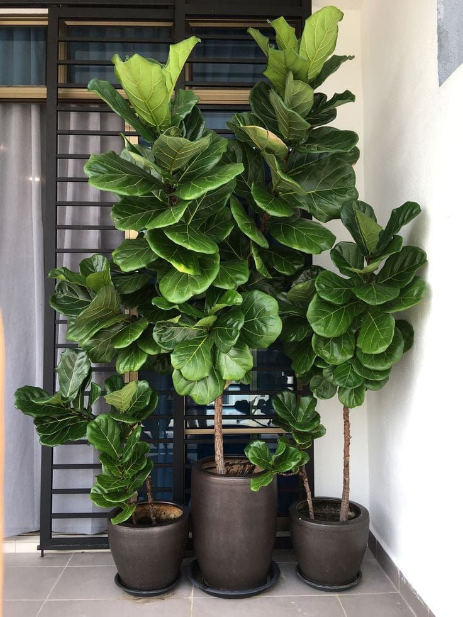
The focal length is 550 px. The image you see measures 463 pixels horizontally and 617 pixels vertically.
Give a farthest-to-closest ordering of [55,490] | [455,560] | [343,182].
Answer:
[55,490], [343,182], [455,560]

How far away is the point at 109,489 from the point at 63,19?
2.47 metres

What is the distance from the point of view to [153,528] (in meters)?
2.39

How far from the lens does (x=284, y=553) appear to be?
2.89 metres

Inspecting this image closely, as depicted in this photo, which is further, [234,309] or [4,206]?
[4,206]

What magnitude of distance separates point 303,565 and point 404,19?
2.51m

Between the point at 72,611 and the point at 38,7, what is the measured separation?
3.05 meters

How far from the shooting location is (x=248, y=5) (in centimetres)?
300

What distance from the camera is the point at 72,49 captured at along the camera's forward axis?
3141mm

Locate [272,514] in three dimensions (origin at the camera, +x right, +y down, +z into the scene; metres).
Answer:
(0.18, 0.92, 2.47)

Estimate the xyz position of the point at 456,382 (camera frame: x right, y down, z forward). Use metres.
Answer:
(0.79, 0.26, 1.95)

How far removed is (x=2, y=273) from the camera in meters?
3.12

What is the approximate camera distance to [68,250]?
116 inches

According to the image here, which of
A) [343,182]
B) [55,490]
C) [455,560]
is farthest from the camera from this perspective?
[55,490]

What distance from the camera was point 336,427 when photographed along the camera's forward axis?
3082 mm

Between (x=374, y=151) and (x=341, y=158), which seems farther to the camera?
(x=374, y=151)

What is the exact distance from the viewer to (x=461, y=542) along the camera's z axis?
1.90 m

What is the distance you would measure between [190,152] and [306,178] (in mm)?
600

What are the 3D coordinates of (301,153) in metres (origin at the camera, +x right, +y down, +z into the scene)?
(0.31, -0.67, 2.41)

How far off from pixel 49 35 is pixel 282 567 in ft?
9.89

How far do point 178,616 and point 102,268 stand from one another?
4.92ft

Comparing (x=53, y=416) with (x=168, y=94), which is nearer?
(x=168, y=94)

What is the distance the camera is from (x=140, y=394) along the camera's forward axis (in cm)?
250
